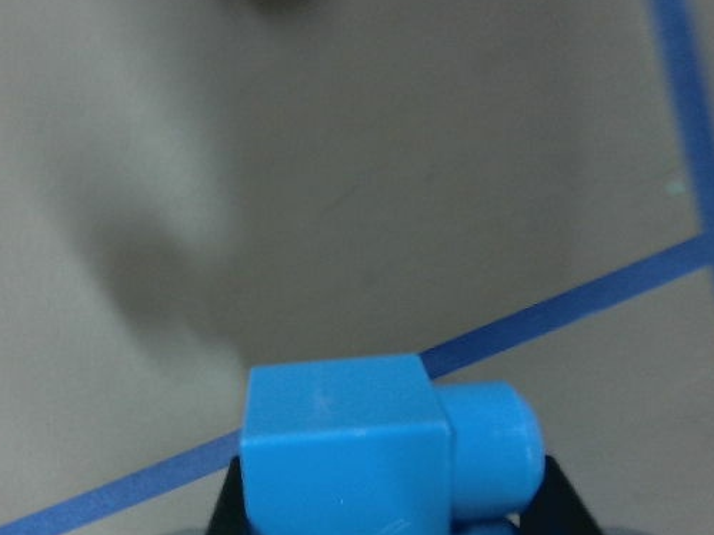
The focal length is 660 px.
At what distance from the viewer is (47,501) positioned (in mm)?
200

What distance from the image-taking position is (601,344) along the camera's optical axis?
0.198m

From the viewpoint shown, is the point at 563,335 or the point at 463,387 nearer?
the point at 463,387

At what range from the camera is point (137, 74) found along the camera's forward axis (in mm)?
165

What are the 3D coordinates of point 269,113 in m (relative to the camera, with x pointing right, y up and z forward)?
(-0.023, 0.040, 0.170)

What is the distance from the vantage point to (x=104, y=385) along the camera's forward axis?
7.48 inches

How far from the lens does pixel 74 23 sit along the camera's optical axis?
0.524ft

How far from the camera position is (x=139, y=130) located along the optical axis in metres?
0.169

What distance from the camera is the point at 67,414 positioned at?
192mm

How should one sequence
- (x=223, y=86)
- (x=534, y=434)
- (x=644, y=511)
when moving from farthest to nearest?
(x=644, y=511), (x=223, y=86), (x=534, y=434)

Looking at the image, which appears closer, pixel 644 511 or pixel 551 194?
pixel 551 194

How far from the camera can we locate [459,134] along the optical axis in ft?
0.576

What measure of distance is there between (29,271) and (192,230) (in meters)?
0.046

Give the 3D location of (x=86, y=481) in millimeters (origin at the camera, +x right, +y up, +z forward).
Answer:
(-81, -64, 199)

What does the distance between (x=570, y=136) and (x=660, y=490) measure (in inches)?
4.72

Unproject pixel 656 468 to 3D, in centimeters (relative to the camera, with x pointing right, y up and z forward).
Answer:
(9.5, -6.4, 21.3)

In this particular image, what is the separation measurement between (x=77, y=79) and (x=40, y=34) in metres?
0.013

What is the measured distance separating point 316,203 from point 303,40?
0.138 feet

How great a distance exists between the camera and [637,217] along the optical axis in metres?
0.187

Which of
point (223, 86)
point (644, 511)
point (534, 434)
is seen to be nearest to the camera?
point (534, 434)

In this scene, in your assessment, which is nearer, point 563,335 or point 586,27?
point 586,27

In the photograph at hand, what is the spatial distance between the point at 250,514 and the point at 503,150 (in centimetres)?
11.1

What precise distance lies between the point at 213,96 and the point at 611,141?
10.7 cm
